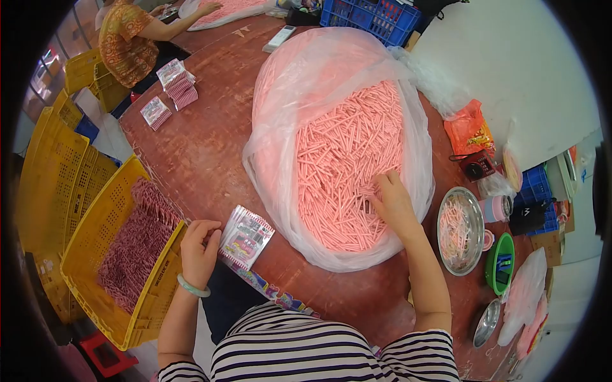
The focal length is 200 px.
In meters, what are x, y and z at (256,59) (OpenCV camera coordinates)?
(-0.173, -0.425, 0.504)

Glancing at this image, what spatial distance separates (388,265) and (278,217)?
0.935 feet

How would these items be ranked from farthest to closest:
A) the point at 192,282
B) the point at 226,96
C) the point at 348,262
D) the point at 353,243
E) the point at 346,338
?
the point at 226,96 → the point at 353,243 → the point at 348,262 → the point at 192,282 → the point at 346,338

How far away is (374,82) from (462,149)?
1.402 feet

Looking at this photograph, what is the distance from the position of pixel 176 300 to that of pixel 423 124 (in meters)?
0.69

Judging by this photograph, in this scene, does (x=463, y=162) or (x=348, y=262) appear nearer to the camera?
(x=348, y=262)

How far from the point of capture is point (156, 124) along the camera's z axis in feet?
1.27

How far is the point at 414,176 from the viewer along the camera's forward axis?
0.41m

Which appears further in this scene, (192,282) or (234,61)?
(234,61)

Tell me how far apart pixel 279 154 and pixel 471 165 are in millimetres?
632

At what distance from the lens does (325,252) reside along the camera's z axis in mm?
347

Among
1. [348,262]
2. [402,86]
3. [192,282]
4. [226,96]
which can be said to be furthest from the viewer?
[402,86]

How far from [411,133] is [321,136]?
25.1 centimetres

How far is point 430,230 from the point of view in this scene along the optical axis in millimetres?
445

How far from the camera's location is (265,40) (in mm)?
545

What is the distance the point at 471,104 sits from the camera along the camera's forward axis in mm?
477

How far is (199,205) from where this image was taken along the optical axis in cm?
37.8

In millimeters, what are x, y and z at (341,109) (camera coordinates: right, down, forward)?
(65, -175, 387)

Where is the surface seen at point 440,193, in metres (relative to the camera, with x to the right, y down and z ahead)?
(0.394, 0.005, 0.501)

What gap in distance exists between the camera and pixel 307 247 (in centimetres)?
34.4

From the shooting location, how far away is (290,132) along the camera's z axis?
0.33 meters

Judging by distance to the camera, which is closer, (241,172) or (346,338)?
(346,338)

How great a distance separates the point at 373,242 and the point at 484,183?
0.54m
